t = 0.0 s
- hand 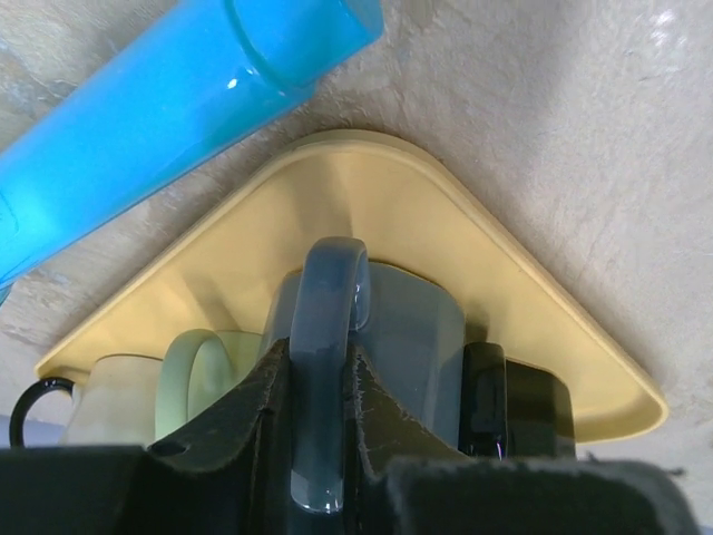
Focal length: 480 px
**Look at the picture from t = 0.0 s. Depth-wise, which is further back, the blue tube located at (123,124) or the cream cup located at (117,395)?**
cream cup

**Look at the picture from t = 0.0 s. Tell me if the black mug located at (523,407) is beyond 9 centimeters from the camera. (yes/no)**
yes

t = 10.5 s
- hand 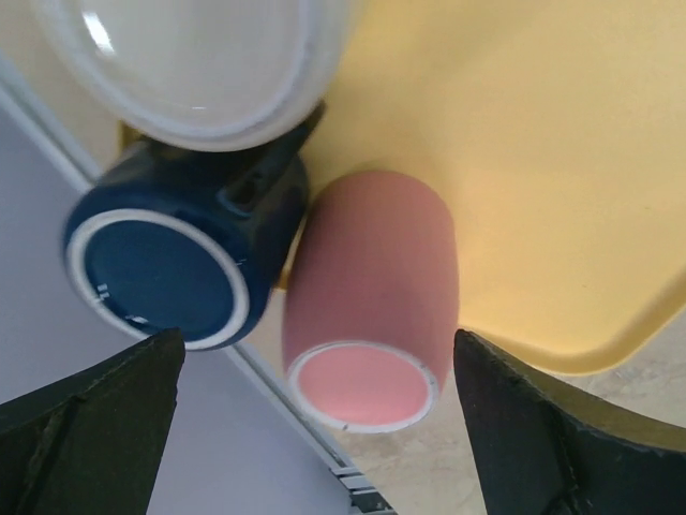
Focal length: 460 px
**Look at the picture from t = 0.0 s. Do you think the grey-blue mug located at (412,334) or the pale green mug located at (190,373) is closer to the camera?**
grey-blue mug

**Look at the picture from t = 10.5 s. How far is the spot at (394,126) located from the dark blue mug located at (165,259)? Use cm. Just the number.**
12

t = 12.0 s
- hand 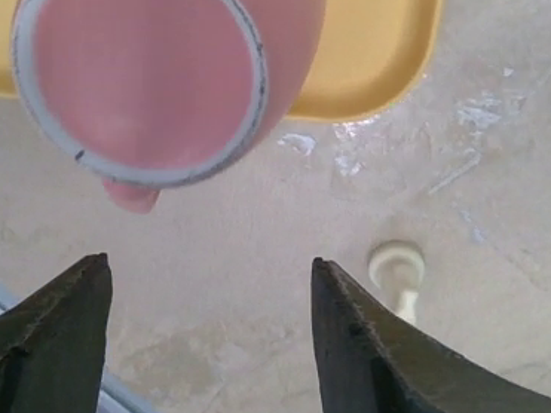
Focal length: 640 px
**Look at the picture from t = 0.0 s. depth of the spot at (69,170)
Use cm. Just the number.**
12

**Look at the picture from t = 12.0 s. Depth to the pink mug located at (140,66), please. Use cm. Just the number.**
13

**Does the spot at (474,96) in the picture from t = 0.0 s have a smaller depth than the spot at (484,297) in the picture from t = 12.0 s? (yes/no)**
yes

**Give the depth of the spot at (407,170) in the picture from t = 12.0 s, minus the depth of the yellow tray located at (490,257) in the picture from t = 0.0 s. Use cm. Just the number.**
10

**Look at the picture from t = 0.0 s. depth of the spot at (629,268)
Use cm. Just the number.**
17

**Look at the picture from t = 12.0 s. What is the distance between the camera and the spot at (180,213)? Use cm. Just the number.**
28

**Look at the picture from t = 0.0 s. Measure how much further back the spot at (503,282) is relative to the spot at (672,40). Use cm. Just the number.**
7

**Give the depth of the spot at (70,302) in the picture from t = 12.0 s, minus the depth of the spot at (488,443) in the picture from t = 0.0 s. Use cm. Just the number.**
-7

